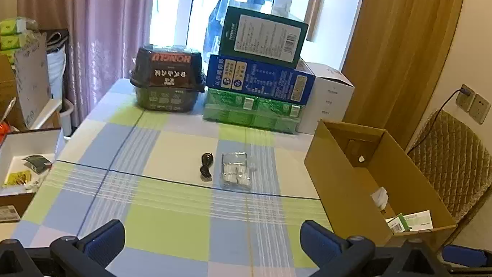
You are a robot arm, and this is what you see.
[request] If the robot picked up the checked cloth @ (168, 216), would it need to carry it left or right to reach the white open box @ (14, 175)?
a: left b: right
[reply] a
[request] As seen in the frame, should the checked cloth @ (168, 216) be carried up or down to reach the dark tub @ (165, 82)?
a: down b: up
[reply] b
[request] In the photo, does the dark tub @ (165, 82) lie right or left of the white open box @ (14, 175)?
a: right b: left
[reply] a
[request] Camera-relative depth: does the checked cloth @ (168, 216) move closer or farther to get to the white open box @ (14, 175)?
a: farther b: closer
[reply] a
[request] Which direction, right or left, would a robot push the white open box @ (14, 175) to get it to the open cardboard box @ (345, 175)?
a: right b: left
[reply] a
